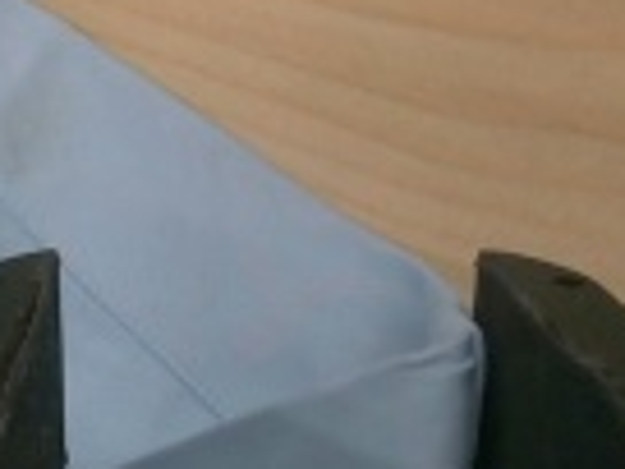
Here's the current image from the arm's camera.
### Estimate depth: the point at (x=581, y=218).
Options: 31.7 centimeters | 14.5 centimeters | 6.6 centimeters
14.5 centimeters

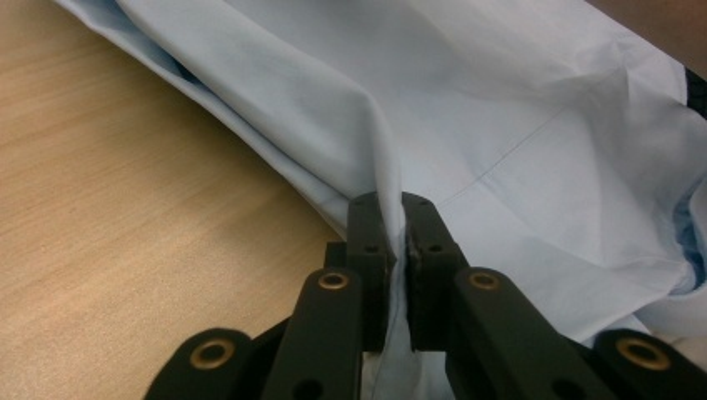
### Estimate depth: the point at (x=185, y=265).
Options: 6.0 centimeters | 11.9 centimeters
11.9 centimeters

